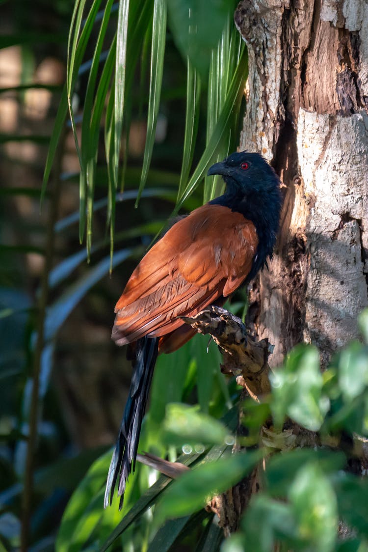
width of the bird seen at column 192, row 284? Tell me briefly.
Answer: roughly 10.5 cm
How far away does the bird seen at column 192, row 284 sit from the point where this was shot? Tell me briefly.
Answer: The camera is 107.5 cm from the bird seen at column 192, row 284.
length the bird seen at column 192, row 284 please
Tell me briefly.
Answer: I'd say 45.0 cm.
